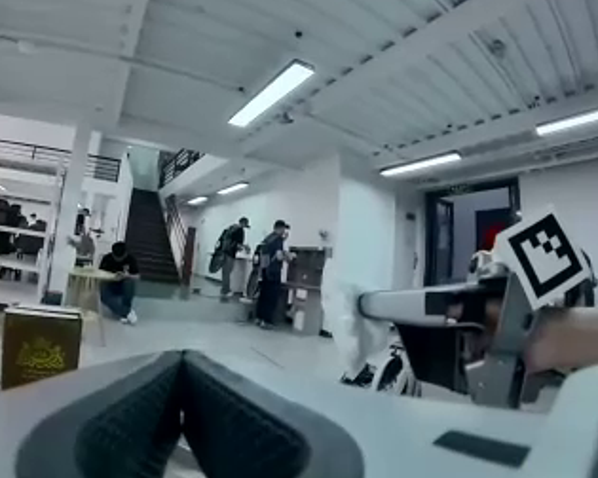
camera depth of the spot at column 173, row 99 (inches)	117.7
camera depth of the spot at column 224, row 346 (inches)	124.5
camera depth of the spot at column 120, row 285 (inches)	122.0
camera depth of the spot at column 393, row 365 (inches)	86.4
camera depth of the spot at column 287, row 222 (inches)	202.6
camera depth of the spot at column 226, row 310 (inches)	171.4
